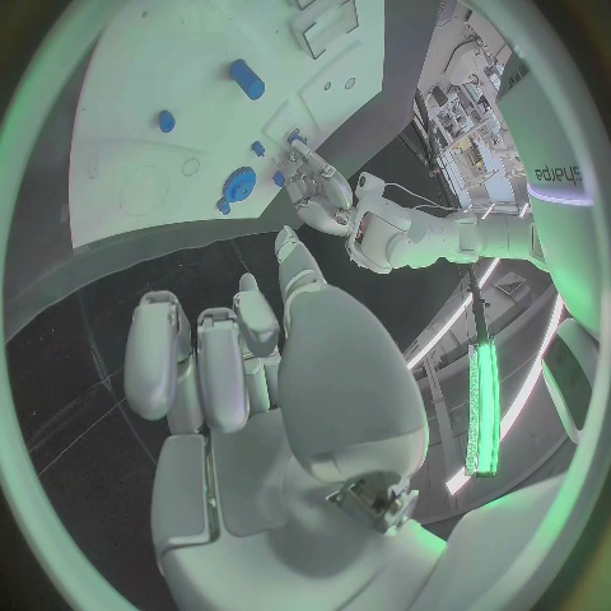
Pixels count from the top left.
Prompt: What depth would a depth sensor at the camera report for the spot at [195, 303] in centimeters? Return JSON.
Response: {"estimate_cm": 71.7}

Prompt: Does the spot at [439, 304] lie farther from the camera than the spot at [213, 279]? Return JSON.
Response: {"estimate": true}

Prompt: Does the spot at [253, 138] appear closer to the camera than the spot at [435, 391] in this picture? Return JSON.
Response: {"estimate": true}

